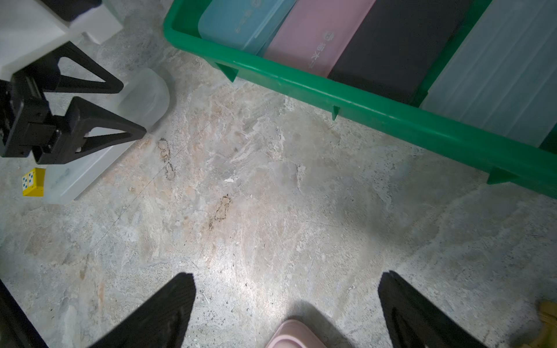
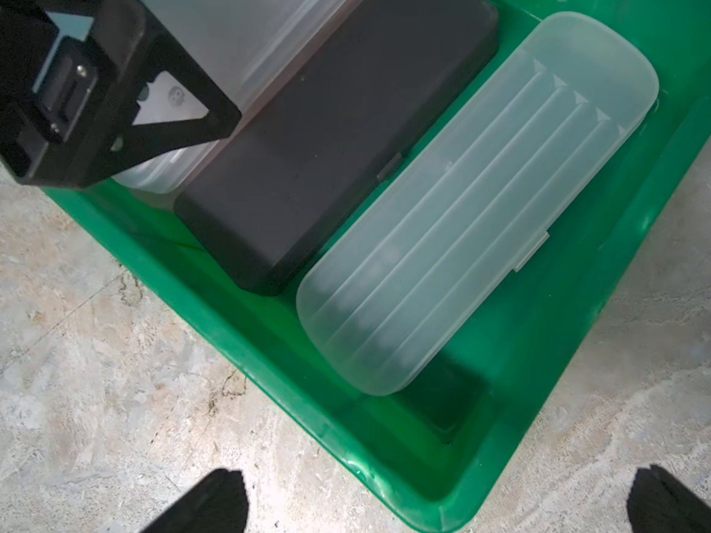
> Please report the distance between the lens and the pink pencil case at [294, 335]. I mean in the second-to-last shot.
15.1 centimetres
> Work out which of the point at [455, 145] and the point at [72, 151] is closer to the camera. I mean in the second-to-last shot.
the point at [455, 145]
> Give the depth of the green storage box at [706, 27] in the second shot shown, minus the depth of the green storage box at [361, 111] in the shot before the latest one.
2.4 centimetres
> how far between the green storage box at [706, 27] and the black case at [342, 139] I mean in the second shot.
18.1 centimetres
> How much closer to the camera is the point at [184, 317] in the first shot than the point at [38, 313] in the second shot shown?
19.0 centimetres
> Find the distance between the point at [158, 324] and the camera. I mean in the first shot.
7.6 centimetres
